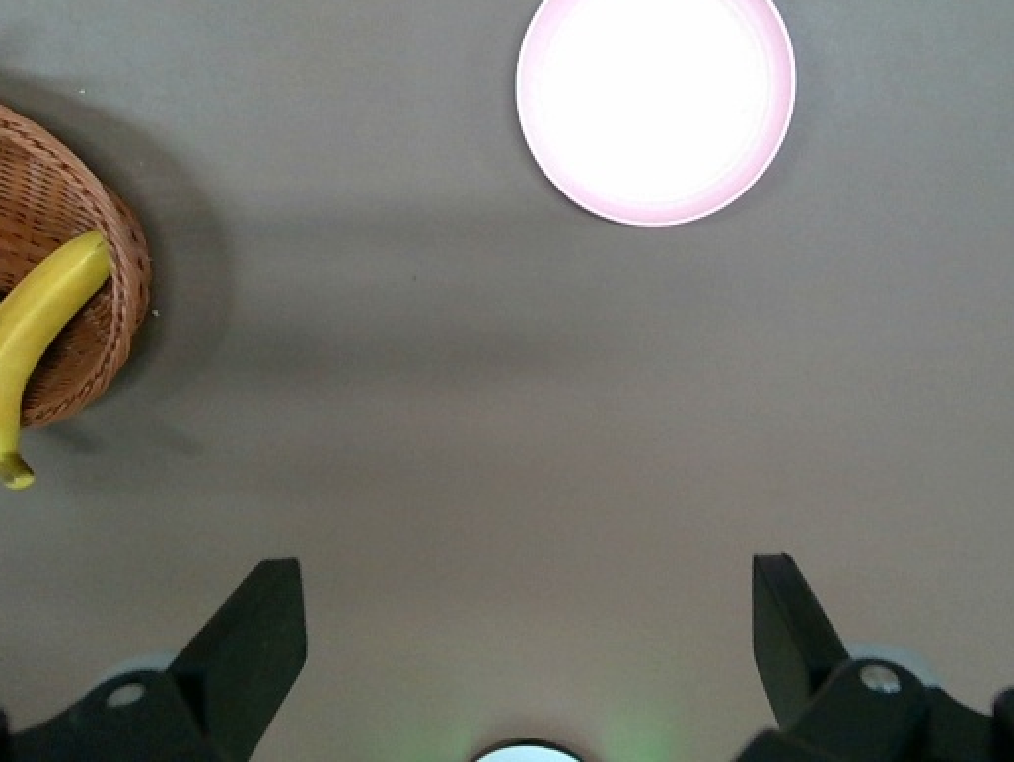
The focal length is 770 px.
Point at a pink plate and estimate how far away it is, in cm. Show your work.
Pixel: (655, 62)
Opposite edges: (517, 83), (794, 83)
Apparent size = 794 - 517 = 277 px
Actual size ≈ 19.4 cm
Depth = focal length × actual size / apparent size = 770 × 19.4 / 277 = 53.9 cm
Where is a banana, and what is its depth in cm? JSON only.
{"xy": [10, 342], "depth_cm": 55.1}
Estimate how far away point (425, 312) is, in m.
0.61
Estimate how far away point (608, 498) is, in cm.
63.6
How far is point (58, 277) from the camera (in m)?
0.56
